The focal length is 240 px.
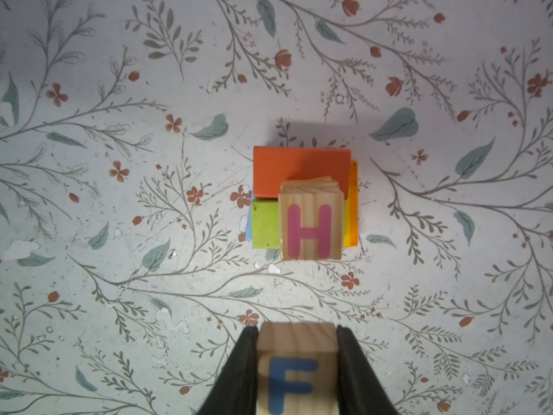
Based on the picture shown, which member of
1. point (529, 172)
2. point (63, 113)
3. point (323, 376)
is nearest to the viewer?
point (323, 376)

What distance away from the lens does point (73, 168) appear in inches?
7.69

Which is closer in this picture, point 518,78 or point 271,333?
point 271,333

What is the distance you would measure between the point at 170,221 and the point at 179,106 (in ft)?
0.26

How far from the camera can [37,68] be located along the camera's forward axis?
0.18 m

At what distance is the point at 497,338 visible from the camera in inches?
7.34

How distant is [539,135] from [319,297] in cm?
19.4

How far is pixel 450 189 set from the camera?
0.17 metres

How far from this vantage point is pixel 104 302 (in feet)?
0.71

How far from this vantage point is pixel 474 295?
7.14 inches

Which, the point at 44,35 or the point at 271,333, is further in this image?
the point at 44,35

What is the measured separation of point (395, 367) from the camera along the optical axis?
20.2 centimetres

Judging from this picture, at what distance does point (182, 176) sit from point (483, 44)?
225 millimetres

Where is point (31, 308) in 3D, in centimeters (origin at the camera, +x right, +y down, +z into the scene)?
(-20.5, 7.9, 22.5)

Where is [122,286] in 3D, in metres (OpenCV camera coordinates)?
(-0.124, 0.061, 0.212)

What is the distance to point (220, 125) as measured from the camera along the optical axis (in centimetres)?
17.7

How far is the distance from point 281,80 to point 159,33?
0.285 feet

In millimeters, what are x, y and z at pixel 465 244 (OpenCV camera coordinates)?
(146, 27, 174)

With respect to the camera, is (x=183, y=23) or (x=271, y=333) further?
(x=183, y=23)

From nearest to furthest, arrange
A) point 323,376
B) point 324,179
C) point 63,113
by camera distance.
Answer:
point 323,376
point 324,179
point 63,113

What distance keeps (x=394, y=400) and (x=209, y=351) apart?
16.8cm

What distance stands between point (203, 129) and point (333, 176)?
0.10 m

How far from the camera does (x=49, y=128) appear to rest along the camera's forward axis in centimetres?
19.1
